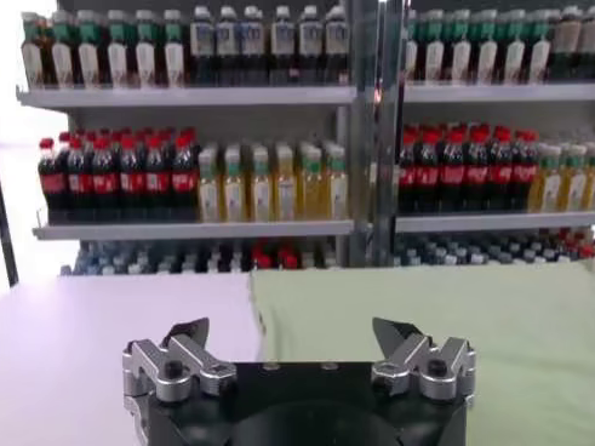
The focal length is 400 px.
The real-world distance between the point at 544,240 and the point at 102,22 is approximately 60.3 inches.
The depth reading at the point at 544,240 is 55.9 inches.
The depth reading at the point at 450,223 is 46.2 inches.
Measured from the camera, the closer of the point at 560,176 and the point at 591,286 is the point at 591,286.
